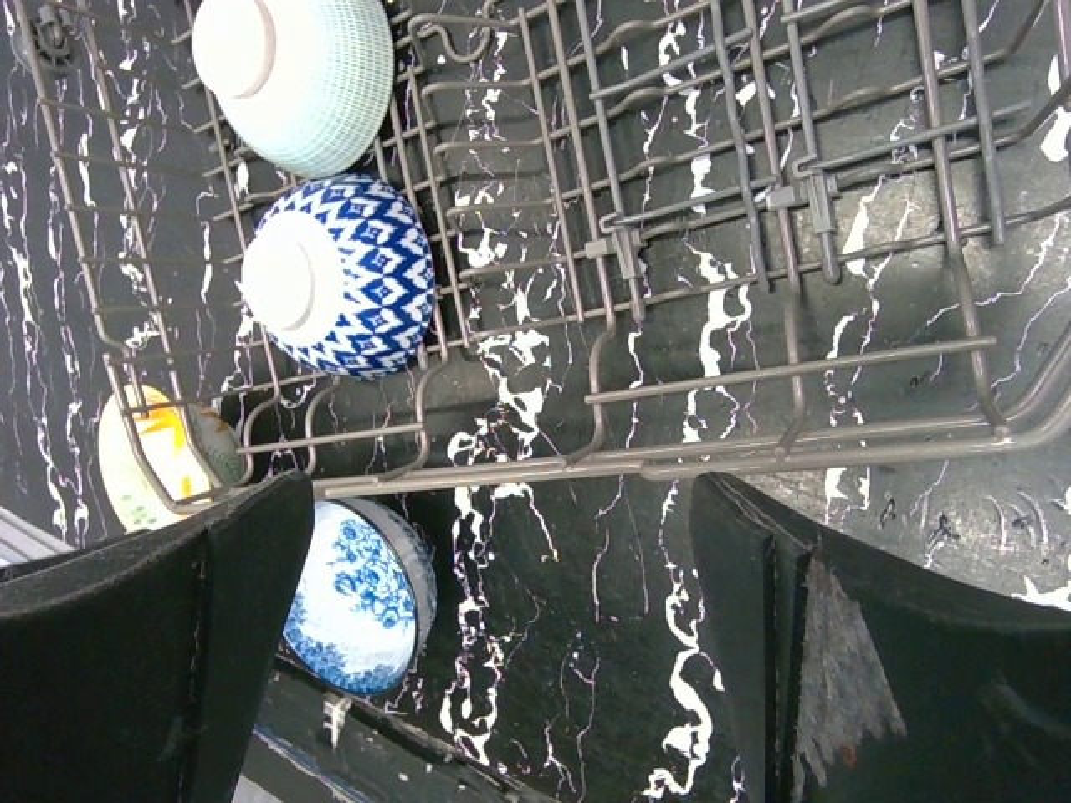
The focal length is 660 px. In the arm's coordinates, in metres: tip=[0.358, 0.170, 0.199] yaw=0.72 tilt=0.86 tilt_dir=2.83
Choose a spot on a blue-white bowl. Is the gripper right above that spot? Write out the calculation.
Blue-white bowl: at (362, 611)
Going straight down, the gripper lands at: (710, 388)
Offset right in the picture: about -0.209 m
Offset up in the picture: about -0.158 m
Picture right, in the arm's axes = (cos(yaw), sin(yaw)) = (cos(0.72), sin(0.72)) = (0.752, 0.659)
Picture up, in the arm's axes = (-sin(yaw), cos(yaw)) = (-0.659, 0.752)
Move = offset right * picture right + offset up * picture up = -0.209 * (0.752, 0.659) + (-0.158) * (-0.659, 0.752) = (-0.053, -0.257) m
New position = tip + move = (0.358, 0.170) + (-0.053, -0.257) = (0.305, -0.087) m
Length of the move = sqrt((-0.053)^2 + (-0.257)^2) = 0.262 m
Lined up (within 0.02 m)? 0.262 >= 0.02, so no
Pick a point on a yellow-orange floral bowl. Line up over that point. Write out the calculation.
Yellow-orange floral bowl: at (164, 439)
Going straight down, the gripper lands at: (710, 388)
Offset right in the picture: about -0.384 m
Offset up in the picture: about -0.063 m
Picture right, in the arm's axes = (cos(yaw), sin(yaw)) = (cos(0.72), sin(0.72)) = (0.752, 0.659)
Picture up, in the arm's axes = (-sin(yaw), cos(yaw)) = (-0.659, 0.752)
Move = offset right * picture right + offset up * picture up = -0.384 * (0.752, 0.659) + (-0.063) * (-0.659, 0.752) = (-0.247, -0.300) m
New position = tip + move = (0.358, 0.170) + (-0.247, -0.300) = (0.111, -0.130) m
Length of the move = sqrt((-0.247)^2 + (-0.300)^2) = 0.389 m
Already lined up (within 0.02 m)? 0.389 >= 0.02, so no
